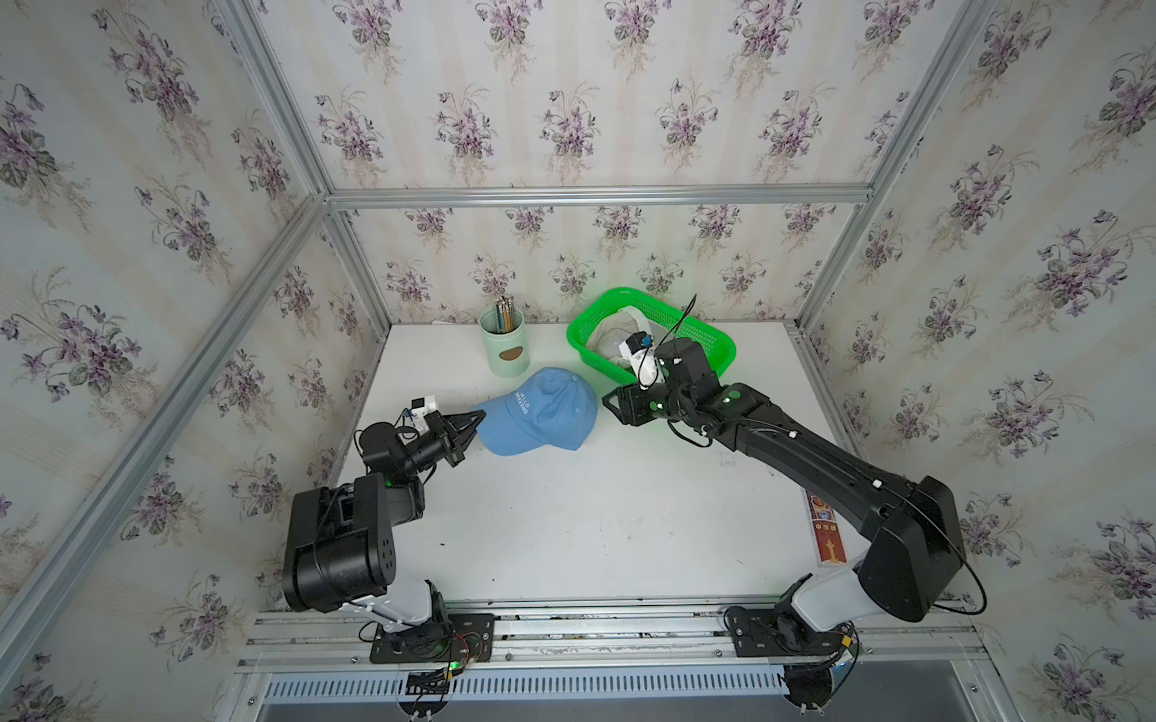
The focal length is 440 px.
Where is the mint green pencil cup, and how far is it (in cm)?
(509, 354), 103.4 cm
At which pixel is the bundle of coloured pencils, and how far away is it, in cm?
(504, 307), 102.5 cm
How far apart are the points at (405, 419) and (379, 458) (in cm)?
17.4
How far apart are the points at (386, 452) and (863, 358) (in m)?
1.056
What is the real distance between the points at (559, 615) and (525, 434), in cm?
32.3
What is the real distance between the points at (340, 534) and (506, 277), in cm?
78.9
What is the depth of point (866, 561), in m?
0.456
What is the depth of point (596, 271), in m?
1.148
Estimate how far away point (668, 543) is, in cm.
85.5
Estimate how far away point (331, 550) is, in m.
0.455
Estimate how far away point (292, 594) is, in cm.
43.2
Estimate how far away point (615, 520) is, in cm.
88.0
